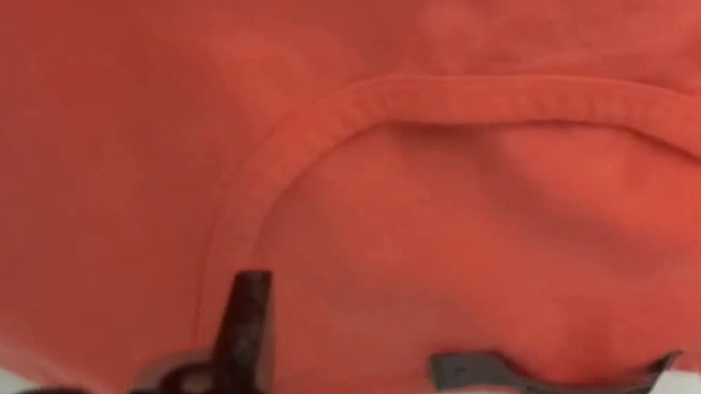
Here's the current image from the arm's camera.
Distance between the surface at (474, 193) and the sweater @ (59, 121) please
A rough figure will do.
10 cm

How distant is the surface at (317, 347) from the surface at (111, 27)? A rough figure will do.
10 cm

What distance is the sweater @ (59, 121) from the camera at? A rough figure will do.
19 cm

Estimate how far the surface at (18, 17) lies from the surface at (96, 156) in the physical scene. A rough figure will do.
4 cm

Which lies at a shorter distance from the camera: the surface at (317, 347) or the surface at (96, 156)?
the surface at (96, 156)

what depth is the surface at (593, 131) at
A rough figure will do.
20 cm

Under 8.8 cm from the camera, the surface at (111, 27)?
no

